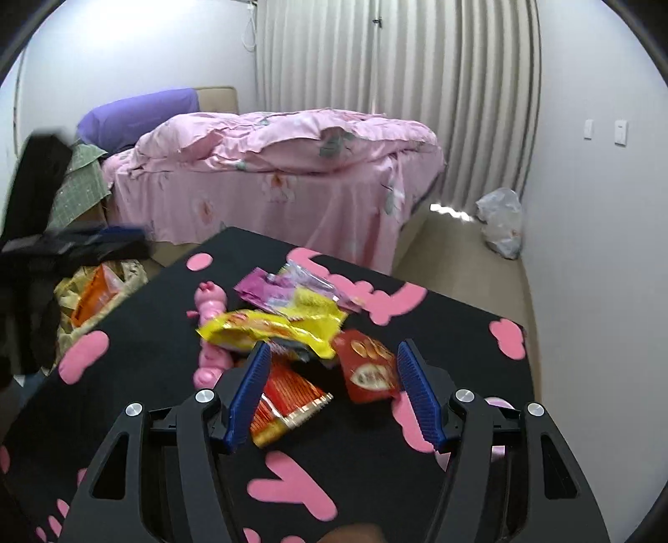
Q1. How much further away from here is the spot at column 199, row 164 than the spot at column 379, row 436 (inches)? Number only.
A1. 16.7

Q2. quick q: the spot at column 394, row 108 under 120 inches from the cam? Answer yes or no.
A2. yes

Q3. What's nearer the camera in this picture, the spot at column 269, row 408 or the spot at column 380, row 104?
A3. spot at column 269, row 408

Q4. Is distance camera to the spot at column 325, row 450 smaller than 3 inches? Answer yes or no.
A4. no

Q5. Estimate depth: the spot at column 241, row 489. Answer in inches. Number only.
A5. 5.6

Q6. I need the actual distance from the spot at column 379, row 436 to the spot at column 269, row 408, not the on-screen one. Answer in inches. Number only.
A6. 3.9

